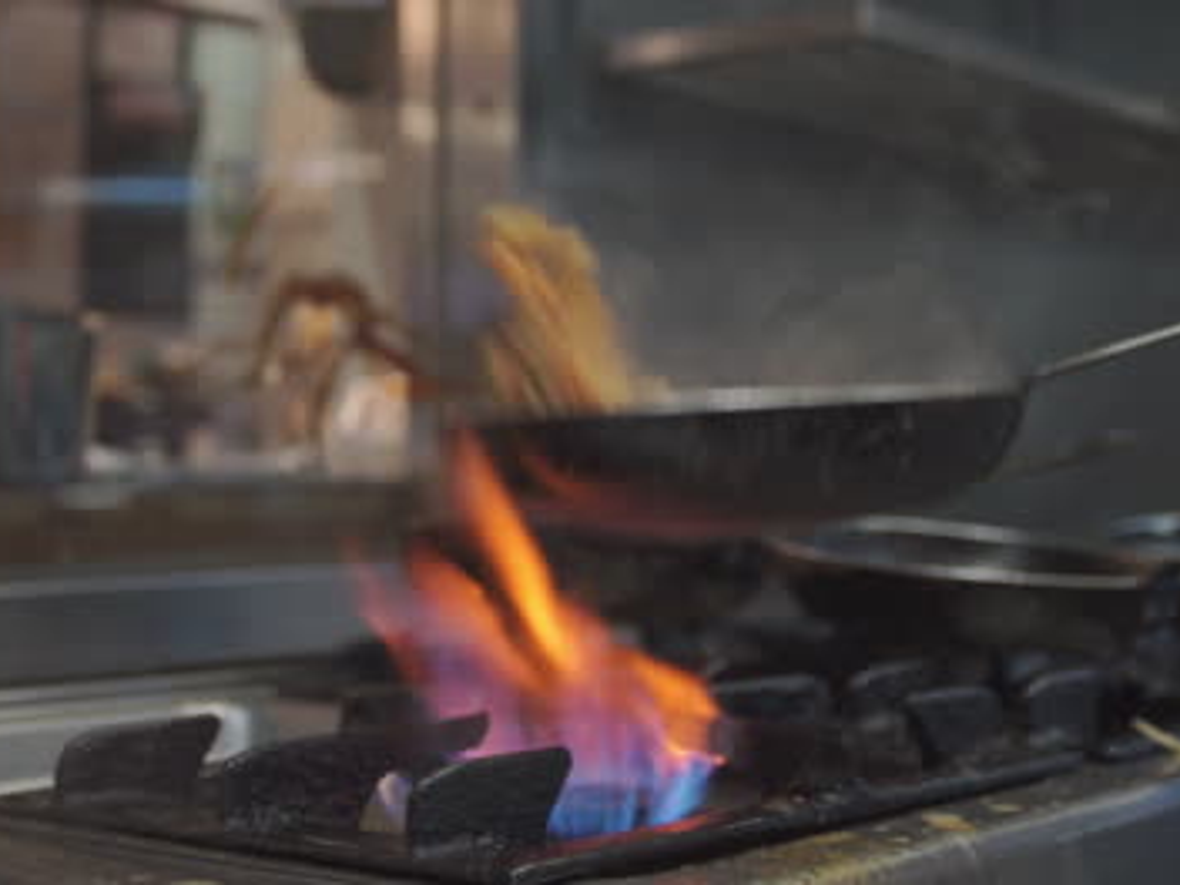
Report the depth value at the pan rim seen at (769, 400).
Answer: That's 136.4cm.
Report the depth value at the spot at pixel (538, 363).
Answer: That's 153.6cm.
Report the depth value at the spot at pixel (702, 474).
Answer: That's 128.7cm.
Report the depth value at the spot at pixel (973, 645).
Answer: That's 150.9cm.
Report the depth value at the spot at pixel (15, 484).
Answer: That's 187.7cm.
